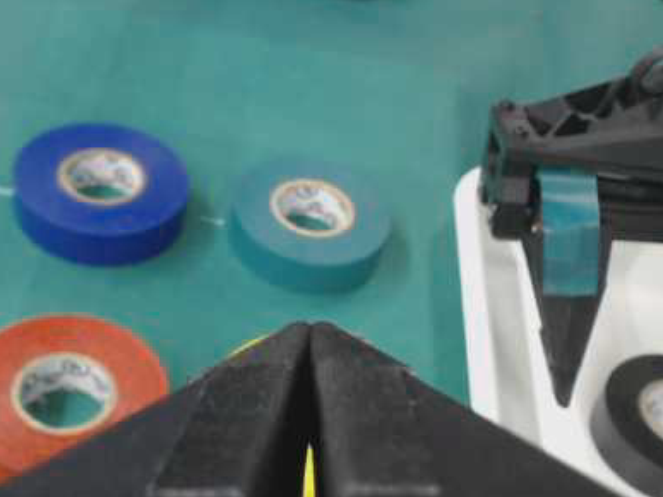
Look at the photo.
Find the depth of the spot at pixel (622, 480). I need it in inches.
17.2
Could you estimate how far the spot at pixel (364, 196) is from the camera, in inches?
20.3
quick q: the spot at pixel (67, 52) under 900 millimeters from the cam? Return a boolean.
True
